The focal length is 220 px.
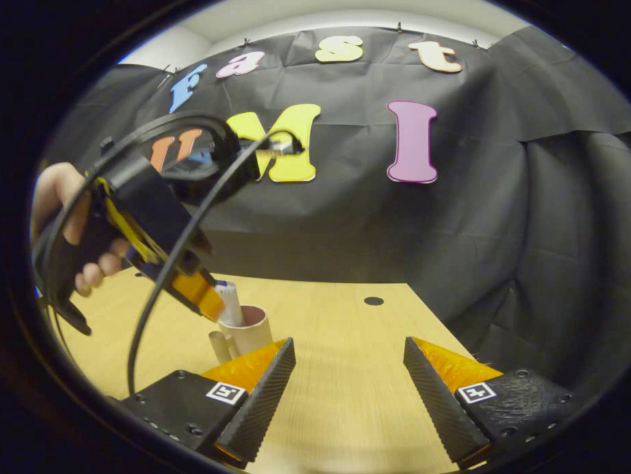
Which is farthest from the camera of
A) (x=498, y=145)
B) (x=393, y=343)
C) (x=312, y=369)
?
(x=498, y=145)

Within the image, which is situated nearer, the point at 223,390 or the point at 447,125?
the point at 223,390

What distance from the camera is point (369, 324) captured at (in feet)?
1.36

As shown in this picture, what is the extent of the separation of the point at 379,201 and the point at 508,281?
21.01 inches

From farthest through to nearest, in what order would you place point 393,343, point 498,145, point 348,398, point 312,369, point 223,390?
point 498,145
point 393,343
point 312,369
point 348,398
point 223,390

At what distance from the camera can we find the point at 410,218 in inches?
23.11

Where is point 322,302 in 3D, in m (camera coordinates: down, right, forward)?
(0.192, 0.014, 0.544)

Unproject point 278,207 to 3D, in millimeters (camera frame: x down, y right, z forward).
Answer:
(-103, -117, 672)

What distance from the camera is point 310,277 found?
69.9cm

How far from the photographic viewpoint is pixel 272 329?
39.7 centimetres

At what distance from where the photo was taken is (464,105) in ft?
1.53

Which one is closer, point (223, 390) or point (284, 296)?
point (223, 390)

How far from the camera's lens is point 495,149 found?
459 mm

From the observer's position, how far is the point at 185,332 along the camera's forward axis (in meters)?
0.34

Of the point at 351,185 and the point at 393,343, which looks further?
the point at 351,185

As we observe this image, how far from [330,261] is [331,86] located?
0.70m

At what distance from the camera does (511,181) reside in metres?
0.45

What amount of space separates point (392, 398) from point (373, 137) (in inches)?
27.22

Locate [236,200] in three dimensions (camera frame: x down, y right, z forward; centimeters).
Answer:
(-13.8, -27.3, 69.8)

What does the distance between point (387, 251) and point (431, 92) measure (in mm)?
642

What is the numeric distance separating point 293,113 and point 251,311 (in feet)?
2.22

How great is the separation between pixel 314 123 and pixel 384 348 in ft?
2.33

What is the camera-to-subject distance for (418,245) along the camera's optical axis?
1.964 feet
